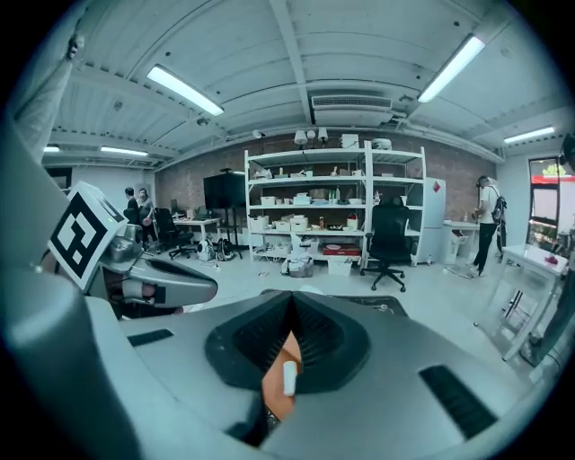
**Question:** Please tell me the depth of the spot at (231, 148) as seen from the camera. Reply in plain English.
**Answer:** The spot at (231, 148) is at a depth of 287.3 cm.

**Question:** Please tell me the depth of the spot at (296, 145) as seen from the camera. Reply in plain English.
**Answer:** The spot at (296, 145) is at a depth of 258.0 cm.

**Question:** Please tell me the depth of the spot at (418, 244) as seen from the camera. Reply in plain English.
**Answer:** The spot at (418, 244) is at a depth of 178.2 cm.

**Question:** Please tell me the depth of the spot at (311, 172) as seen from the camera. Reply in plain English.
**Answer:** The spot at (311, 172) is at a depth of 207.0 cm.

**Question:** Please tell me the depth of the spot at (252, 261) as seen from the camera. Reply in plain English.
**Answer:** The spot at (252, 261) is at a depth of 245.7 cm.

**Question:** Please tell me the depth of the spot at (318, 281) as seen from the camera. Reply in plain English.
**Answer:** The spot at (318, 281) is at a depth of 179.3 cm.

